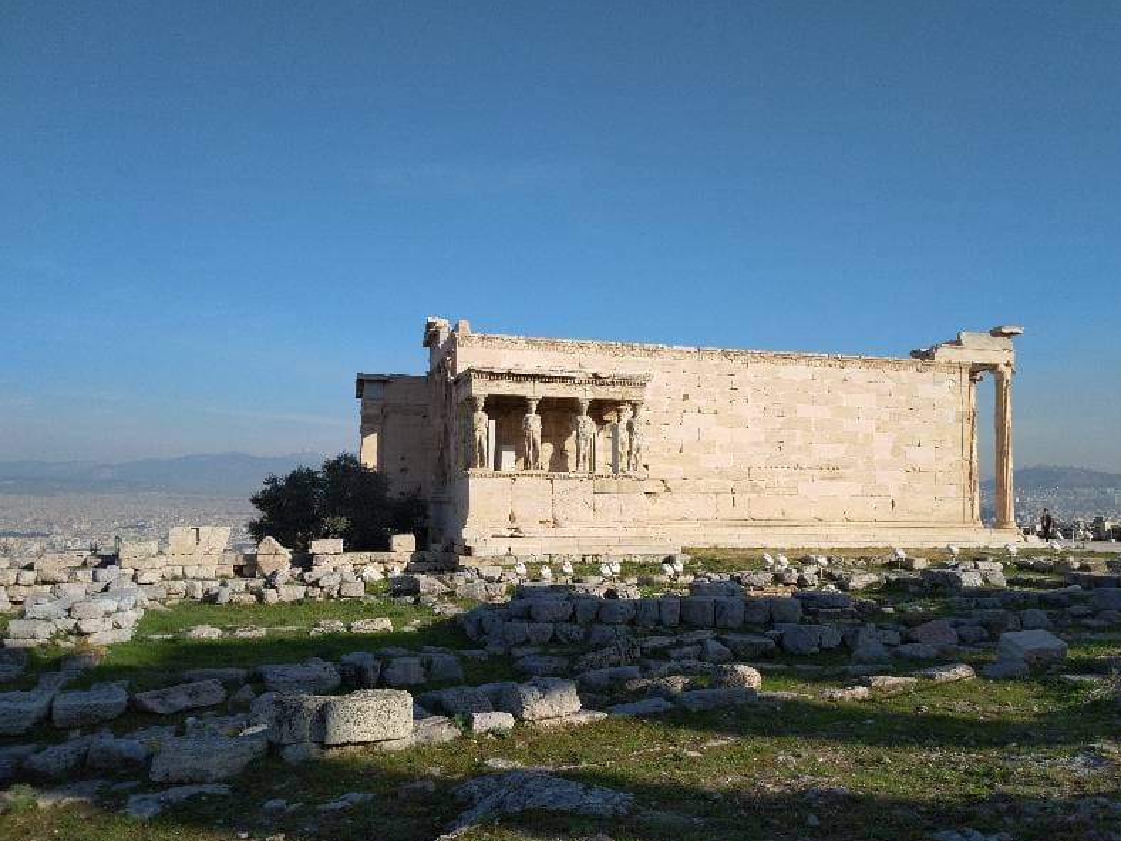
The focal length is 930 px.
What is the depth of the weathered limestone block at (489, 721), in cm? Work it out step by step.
Edge pixels: (468, 724), (515, 720)
Real size ~ 38.8 cm
Size in the image = sqrt((515 - 468)**2 + (724 - 720)**2) = 47 px
Depth = focal length * real size / size in the image = 930 * 38.8 / 47 = 767.7 cm
